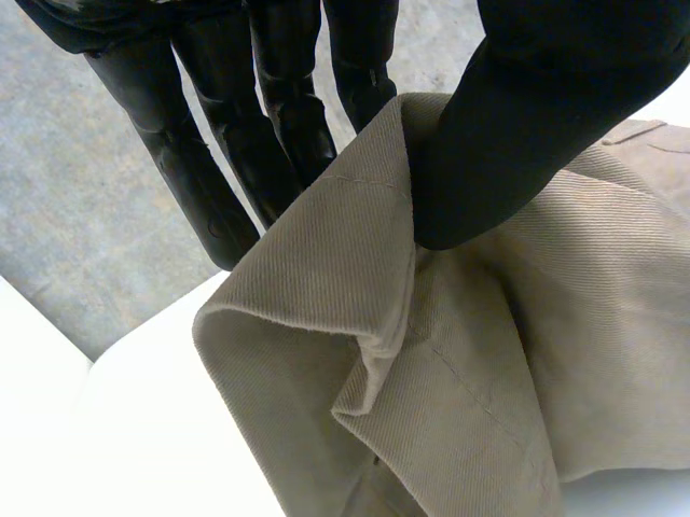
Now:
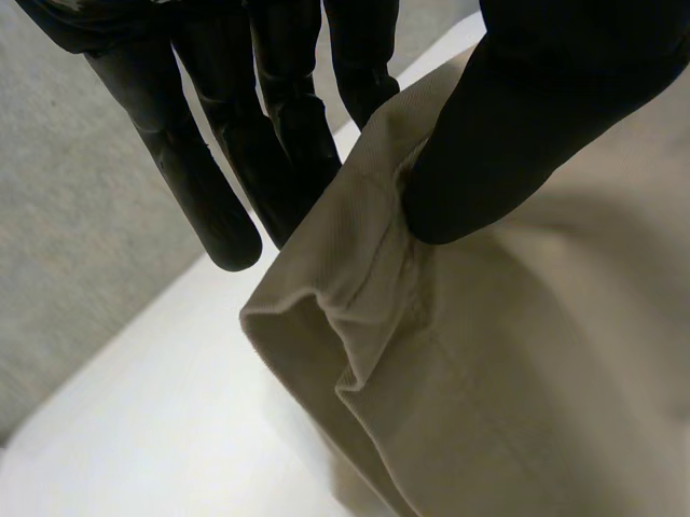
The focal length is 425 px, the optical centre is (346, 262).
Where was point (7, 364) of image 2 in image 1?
[109, 286]
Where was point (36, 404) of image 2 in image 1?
[125, 329]
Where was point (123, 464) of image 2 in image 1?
[198, 394]
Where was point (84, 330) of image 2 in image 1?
[179, 268]
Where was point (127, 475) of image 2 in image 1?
[201, 405]
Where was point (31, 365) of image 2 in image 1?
[128, 292]
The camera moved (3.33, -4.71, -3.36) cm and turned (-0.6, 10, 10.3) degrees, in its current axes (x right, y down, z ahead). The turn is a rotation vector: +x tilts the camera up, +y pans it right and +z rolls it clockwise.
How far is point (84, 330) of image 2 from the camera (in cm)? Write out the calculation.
Match in image 1: (179, 268)
Lens distortion: small
With the camera's turn undone = (179, 268) rotated by (0.6, -10, -10.3) degrees = (90, 303)
Shift in y = 303 - 330 = -27 px
Pixels from centre = 303 - 262 = 41 px
Depth = (focal length * move down - pixels from centre * move ahead) / shift = (425 * (-4.71) - 41 * (-3.36)) / (-27) = (-2001.75 - (-137.76)) / (-27) = -1863.99 / (-27) = 69.0 cm
